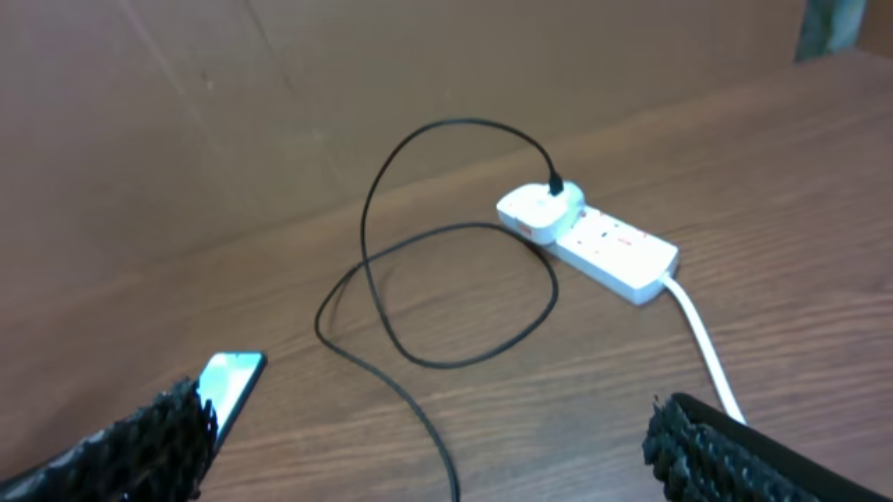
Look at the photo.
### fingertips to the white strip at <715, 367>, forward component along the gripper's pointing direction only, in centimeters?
19.2 centimeters.

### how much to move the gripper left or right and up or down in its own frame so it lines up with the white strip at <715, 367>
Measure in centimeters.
Shift 19.7 centimeters to the right and 14.3 centimeters down.

